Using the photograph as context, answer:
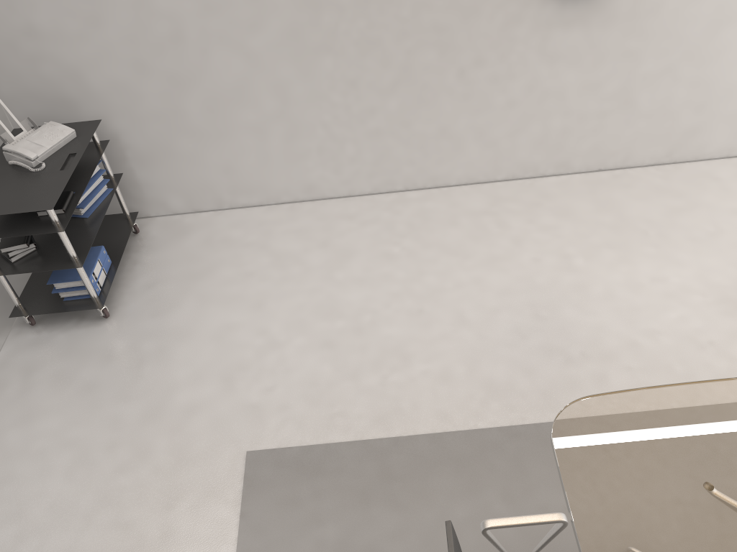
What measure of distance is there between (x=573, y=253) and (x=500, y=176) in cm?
92

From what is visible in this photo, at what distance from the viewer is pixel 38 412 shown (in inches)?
134

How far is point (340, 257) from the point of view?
13.7 feet

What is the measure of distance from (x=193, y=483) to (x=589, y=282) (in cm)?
246

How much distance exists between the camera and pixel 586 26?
155 inches

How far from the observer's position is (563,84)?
13.7 feet

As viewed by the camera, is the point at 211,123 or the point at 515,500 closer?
the point at 515,500

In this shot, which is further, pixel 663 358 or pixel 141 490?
pixel 663 358

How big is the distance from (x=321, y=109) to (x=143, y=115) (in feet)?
3.81

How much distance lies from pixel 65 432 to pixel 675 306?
11.0 ft

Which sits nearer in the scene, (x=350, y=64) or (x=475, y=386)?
(x=475, y=386)

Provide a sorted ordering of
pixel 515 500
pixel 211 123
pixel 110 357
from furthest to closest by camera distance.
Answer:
1. pixel 211 123
2. pixel 110 357
3. pixel 515 500

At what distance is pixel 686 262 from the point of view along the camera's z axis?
3.84m

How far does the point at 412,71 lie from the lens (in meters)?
4.07

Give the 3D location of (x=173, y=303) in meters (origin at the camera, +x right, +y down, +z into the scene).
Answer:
(-1.21, 0.17, 3.97)

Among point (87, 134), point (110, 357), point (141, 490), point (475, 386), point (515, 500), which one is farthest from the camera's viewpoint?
point (87, 134)

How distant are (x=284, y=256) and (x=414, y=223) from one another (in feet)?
2.99

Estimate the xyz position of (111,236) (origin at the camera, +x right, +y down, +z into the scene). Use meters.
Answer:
(-1.74, -0.27, 4.32)

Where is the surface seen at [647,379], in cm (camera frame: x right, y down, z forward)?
(141, 53, 323)

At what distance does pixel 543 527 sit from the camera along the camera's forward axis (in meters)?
2.70

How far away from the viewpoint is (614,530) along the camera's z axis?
76.2 inches

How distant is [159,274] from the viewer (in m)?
4.19

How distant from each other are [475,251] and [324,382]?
4.46 ft
